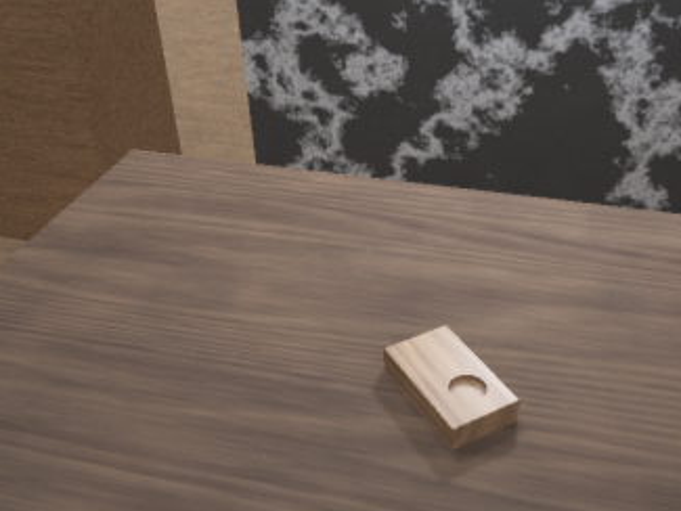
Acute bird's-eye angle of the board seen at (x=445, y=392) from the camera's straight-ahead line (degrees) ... 24
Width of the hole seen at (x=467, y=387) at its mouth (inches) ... 0.9
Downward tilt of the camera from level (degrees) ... 34
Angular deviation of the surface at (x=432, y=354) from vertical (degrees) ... 90
